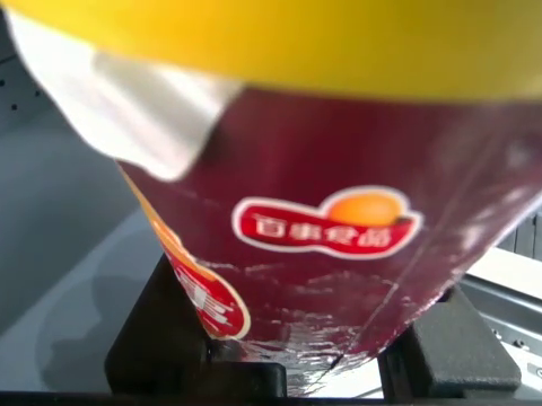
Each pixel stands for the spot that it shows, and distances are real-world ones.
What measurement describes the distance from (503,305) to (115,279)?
15.78 inches

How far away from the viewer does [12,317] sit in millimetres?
211

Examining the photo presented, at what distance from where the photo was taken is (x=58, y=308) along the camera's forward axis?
8.58 inches

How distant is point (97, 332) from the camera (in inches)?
8.42

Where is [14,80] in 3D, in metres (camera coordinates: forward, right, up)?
(0.303, -0.218, 0.104)

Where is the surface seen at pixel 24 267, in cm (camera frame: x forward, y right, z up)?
(23.0, -15.9, -4.2)

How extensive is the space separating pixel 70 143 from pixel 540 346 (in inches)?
20.03

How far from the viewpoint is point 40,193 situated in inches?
10.66

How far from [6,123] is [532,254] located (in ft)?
1.88

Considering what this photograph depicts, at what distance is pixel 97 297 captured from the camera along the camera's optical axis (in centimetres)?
22.6

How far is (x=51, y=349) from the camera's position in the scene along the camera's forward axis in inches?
8.00

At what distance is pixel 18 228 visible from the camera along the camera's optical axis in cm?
24.7

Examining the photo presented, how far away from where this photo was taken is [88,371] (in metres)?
0.20

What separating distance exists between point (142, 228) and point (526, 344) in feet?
1.35

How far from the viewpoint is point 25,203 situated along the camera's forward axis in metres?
0.26

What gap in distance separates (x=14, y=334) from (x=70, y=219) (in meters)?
0.08

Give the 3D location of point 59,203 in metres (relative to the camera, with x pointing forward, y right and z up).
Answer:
(0.266, -0.157, 0.000)
